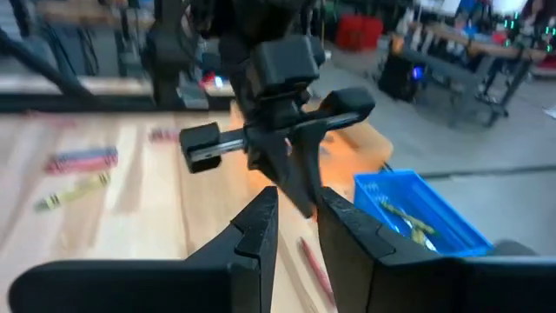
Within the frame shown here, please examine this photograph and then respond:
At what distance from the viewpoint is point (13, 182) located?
376 millimetres

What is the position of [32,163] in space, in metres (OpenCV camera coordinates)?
(-0.357, 0.015, 0.410)

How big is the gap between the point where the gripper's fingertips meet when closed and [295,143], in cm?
15.5

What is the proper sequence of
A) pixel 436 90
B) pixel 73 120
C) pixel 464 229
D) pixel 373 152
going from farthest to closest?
pixel 436 90 → pixel 73 120 → pixel 373 152 → pixel 464 229

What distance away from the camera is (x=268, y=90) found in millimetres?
222

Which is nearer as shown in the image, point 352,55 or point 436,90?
point 436,90

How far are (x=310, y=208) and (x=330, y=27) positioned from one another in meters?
5.16

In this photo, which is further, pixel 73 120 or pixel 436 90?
pixel 436 90

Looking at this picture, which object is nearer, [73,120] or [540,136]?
[73,120]

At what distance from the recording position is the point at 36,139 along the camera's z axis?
1.509ft

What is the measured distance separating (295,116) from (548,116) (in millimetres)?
5059

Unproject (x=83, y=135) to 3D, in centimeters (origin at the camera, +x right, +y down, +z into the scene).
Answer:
(-33.6, -3.3, 48.9)

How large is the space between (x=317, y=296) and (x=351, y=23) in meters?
5.13

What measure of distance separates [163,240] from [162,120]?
0.31 metres

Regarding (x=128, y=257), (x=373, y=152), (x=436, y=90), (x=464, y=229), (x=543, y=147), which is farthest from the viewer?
(x=436, y=90)

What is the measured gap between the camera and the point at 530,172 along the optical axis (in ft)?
7.86

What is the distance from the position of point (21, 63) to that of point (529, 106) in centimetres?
538.7

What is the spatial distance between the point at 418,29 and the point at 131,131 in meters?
3.69

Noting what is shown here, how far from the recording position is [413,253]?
0.199ft

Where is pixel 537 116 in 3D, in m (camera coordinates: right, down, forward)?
(3.436, -0.497, 3.684)

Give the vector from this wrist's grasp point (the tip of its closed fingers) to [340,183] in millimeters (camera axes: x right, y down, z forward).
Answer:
(100, 31, 377)

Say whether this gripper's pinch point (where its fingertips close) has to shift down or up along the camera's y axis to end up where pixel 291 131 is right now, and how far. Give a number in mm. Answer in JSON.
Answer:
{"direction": "up", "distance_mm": 39}

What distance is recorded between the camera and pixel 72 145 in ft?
1.51

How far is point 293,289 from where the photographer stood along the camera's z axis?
1.017 ft

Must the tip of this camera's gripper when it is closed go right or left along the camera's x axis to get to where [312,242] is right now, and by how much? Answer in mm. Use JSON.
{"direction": "right", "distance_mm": 36}

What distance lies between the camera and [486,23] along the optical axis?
3064 mm

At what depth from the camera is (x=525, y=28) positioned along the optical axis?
2.76m
